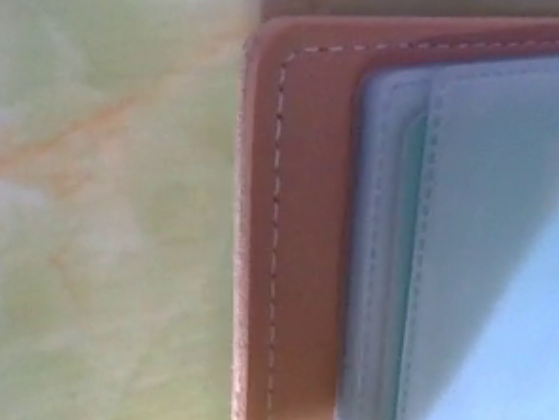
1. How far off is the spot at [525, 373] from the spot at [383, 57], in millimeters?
Close to 55 mm.
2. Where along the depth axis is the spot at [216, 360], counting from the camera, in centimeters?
Looks like 8.9 cm.
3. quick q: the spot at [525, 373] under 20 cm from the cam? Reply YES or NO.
YES.
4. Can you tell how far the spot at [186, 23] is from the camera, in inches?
The spot at [186, 23] sits about 2.9 in away.
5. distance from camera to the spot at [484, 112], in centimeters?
It's roughly 8.5 cm from the lens.
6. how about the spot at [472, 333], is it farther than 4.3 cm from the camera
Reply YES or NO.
YES.
